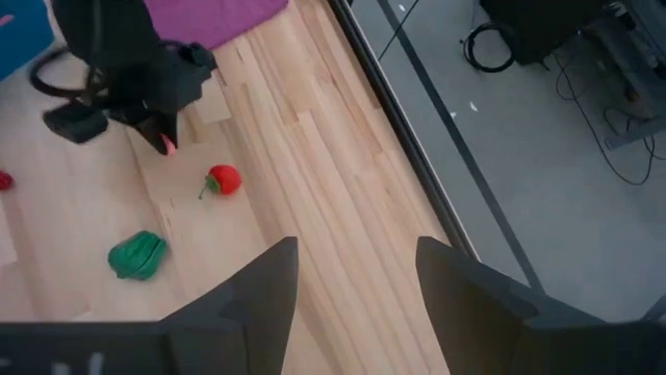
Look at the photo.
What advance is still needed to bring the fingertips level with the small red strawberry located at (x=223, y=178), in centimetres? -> 30.8cm or so.
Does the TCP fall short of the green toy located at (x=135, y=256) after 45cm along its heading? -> no
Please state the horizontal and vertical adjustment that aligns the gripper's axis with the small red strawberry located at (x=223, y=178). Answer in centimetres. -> Go 14.7cm left and 8.2cm down.
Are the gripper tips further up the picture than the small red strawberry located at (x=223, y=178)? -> No.
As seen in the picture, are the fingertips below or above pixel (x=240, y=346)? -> In the picture, the fingertips are above pixel (x=240, y=346).
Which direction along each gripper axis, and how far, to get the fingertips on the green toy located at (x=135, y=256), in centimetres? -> You'd move 22.1cm left, 13.9cm down and 21.6cm forward.
